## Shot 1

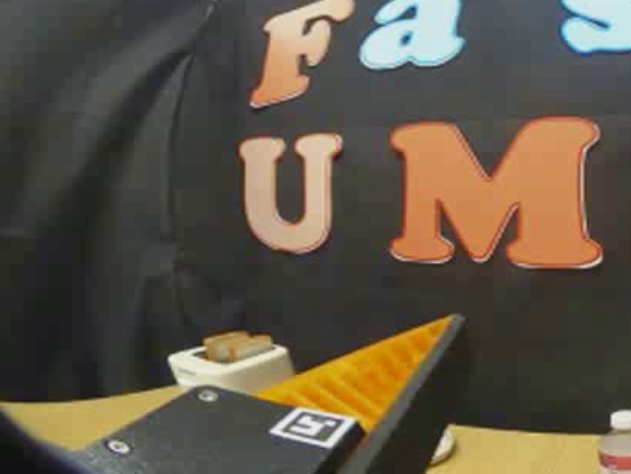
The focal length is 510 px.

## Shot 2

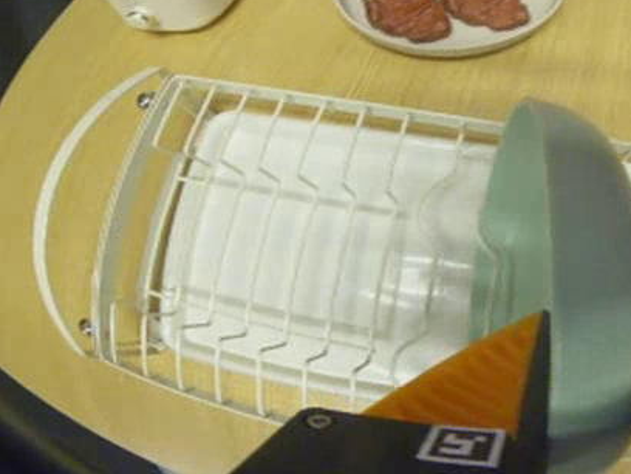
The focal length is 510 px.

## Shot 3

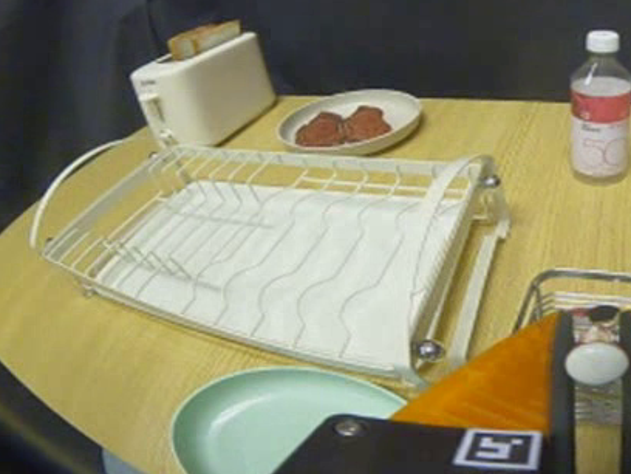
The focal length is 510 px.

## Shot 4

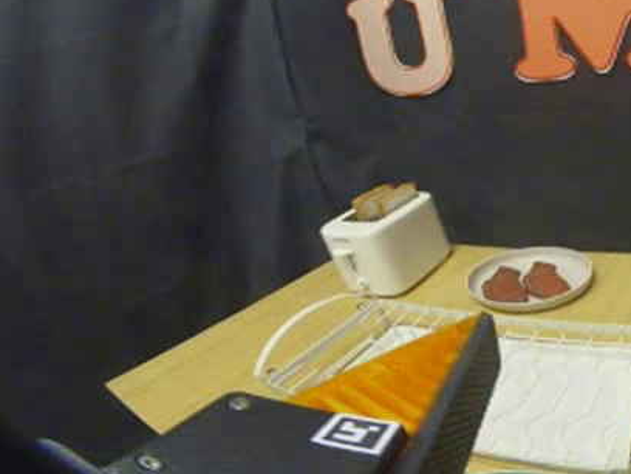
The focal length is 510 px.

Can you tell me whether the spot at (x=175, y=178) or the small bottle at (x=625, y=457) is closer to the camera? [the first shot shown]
small bottle at (x=625, y=457)
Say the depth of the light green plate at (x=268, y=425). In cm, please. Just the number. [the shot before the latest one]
33.8
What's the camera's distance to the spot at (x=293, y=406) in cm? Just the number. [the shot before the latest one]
34.4
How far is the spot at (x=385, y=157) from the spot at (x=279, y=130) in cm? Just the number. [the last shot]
32.4
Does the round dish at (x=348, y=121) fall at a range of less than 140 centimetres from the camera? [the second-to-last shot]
yes
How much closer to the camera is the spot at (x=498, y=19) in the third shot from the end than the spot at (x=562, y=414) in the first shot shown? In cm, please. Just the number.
32.8
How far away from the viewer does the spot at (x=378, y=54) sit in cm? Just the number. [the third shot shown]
76.3
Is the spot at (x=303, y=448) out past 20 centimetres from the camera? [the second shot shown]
no
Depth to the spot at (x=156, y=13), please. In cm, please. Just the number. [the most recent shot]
107.8
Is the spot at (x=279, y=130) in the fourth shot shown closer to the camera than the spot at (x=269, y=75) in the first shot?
no
